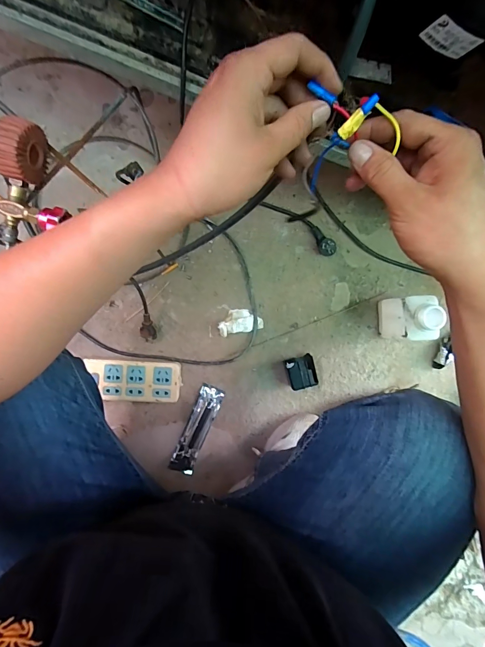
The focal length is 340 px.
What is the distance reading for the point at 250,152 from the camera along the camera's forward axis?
0.225m

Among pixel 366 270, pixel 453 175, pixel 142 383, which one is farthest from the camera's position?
pixel 366 270

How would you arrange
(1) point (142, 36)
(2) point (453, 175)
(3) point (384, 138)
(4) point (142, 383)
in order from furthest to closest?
1. (4) point (142, 383)
2. (1) point (142, 36)
3. (3) point (384, 138)
4. (2) point (453, 175)

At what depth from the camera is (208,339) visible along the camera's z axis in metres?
0.692

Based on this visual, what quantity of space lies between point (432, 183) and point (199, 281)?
1.636ft

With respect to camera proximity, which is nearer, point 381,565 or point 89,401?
point 381,565

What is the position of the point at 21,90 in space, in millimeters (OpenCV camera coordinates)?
(-408, -430, 631)

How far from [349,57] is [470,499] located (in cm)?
37.2

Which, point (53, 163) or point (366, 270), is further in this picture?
point (366, 270)

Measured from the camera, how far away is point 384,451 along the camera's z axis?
1.024 ft

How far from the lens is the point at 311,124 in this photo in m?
0.245

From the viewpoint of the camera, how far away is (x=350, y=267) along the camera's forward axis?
2.325 feet

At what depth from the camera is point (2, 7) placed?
0.315 meters

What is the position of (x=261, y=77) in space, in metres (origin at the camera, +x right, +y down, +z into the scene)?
(0.012, -0.154, 0.214)

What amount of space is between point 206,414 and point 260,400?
11.3cm

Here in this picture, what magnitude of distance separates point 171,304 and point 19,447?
39.7cm

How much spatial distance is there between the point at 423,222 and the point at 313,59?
0.132 metres

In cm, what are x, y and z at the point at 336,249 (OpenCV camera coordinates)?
(19.0, -15.0, 69.2)

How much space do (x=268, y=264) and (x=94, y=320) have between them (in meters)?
0.363

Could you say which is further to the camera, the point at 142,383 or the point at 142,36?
the point at 142,383

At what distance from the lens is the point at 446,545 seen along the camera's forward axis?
1.019 ft

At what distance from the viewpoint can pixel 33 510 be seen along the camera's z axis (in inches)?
13.09

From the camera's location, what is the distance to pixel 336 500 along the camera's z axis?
1.084 feet
